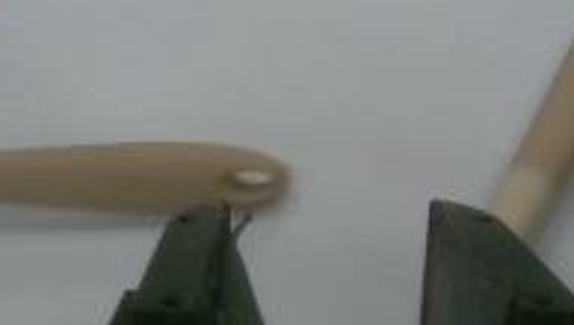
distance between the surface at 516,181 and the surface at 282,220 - 7.3 cm
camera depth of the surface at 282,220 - 21.0 cm
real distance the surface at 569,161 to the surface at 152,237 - 13.3 cm
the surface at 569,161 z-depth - 19.2 cm
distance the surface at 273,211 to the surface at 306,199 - 1.1 cm
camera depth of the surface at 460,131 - 22.0 cm
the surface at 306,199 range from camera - 21.3 cm
